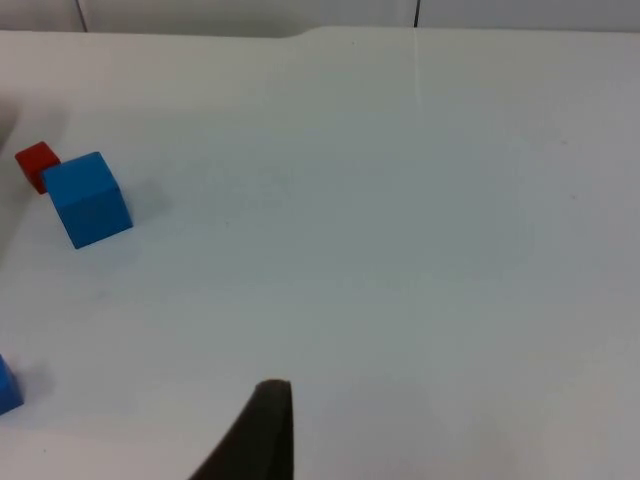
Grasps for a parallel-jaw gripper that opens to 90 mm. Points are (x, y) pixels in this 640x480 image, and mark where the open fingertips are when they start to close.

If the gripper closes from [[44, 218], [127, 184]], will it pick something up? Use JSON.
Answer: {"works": true}

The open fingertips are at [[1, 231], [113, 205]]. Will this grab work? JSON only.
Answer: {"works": false, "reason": "finger_hits_object"}

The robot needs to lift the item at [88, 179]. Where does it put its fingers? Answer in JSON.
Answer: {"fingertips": [[45, 220], [131, 189]]}

